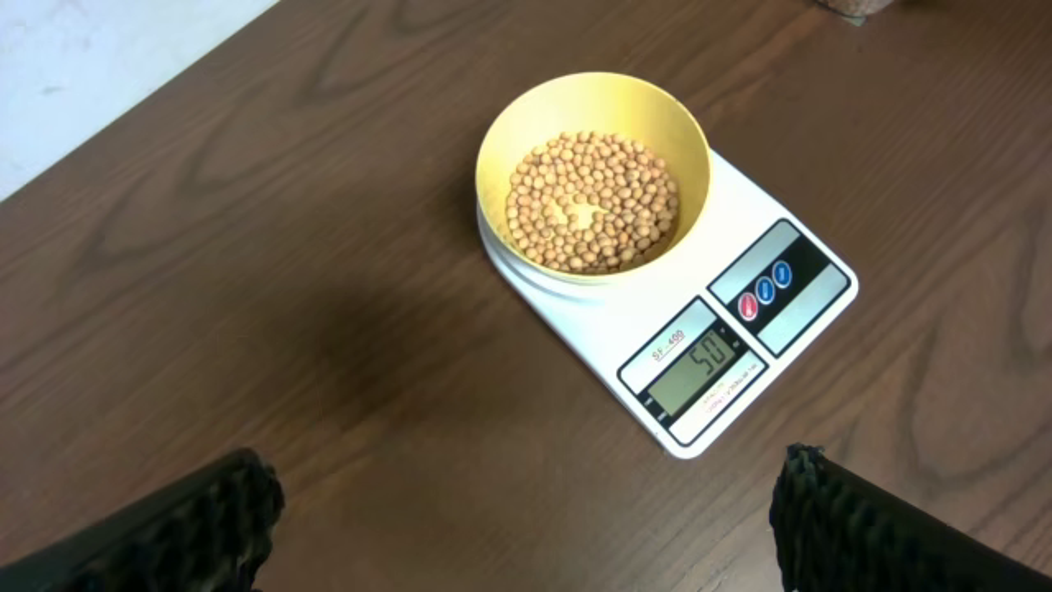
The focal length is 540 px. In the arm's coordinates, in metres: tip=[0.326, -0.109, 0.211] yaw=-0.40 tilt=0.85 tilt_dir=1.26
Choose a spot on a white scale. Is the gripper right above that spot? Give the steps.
White scale: at (748, 336)
Spot straight below the gripper: (566, 504)
Error right in the picture ~ 0.105 m
Error up in the picture ~ 0.089 m
Picture right, in the arm's axes = (cos(yaw), sin(yaw)) = (cos(-0.40), sin(-0.40)) = (0.921, -0.389)
Picture up, in the arm's axes = (-sin(yaw), cos(yaw)) = (0.389, 0.921)
Move = error right * picture right + error up * picture up = 0.105 * (0.921, -0.389) + 0.089 * (0.389, 0.921) = (0.131, 0.041) m
Goal = tip + move = (0.326, -0.109) + (0.131, 0.041) = (0.457, -0.068) m
Distance to move = sqrt(0.131**2 + 0.041**2) = 0.137 m
Lined up (within 0.02 m)? 0.137 >= 0.02, so no
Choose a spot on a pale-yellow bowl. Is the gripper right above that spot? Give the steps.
Pale-yellow bowl: at (594, 175)
Spot straight below the gripper: (566, 504)
Error right in the picture ~ 0.021 m
Error up in the picture ~ 0.178 m
Picture right, in the arm's axes = (cos(yaw), sin(yaw)) = (cos(-0.40), sin(-0.40)) = (0.921, -0.389)
Picture up, in the arm's axes = (-sin(yaw), cos(yaw)) = (0.389, 0.921)
Move = error right * picture right + error up * picture up = 0.021 * (0.921, -0.389) + 0.178 * (0.389, 0.921) = (0.089, 0.156) m
Goal = tip + move = (0.326, -0.109) + (0.089, 0.156) = (0.415, 0.047) m
Distance to move = sqrt(0.089**2 + 0.156**2) = 0.180 m
Lined up (within 0.02 m)? 0.180 >= 0.02, so no
